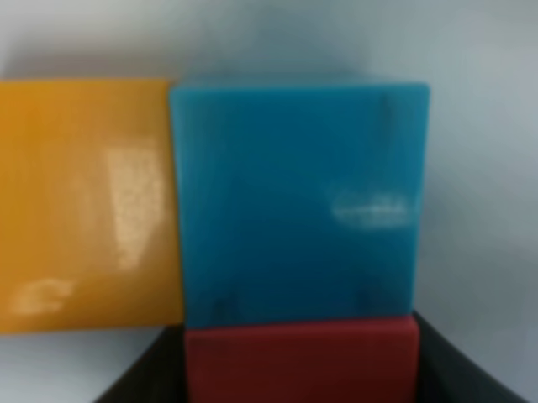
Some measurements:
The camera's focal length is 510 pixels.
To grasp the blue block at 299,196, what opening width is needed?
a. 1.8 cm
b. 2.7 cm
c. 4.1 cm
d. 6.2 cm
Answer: c
